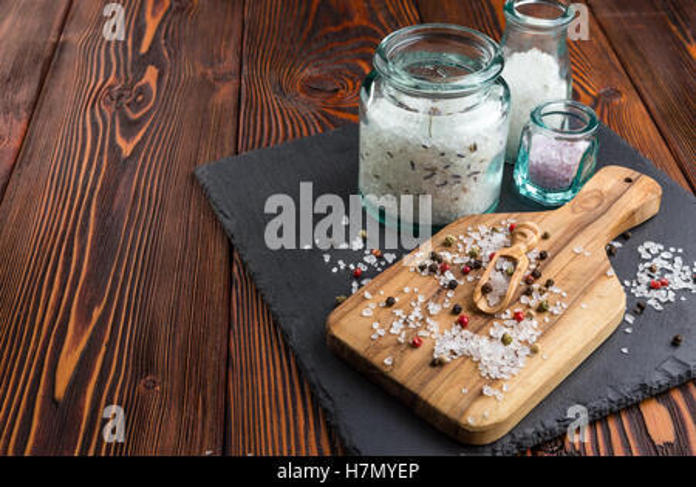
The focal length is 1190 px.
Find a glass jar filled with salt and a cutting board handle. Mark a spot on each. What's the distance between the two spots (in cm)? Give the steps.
Glass jar filled with salt: pixel (433, 124), depth ~ 67.5 cm
Cutting board handle: pixel (616, 201), depth ~ 72.3 cm
Difference in the image plane ~ 12.2 cm
Depth difference = 72.3 - 67.5 = 4.8 cm
Distance = sqrt(difference in the image plane**2 + depth difference**2) = sqrt(12.2**2 + 4.8**2) = 13.1 cm
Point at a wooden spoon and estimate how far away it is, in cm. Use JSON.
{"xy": [517, 258], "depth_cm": 67.8}
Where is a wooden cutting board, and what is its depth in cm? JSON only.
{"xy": [559, 333], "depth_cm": 64.3}
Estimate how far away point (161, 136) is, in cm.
81.7
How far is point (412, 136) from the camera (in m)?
0.675
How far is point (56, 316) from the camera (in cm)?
67.5
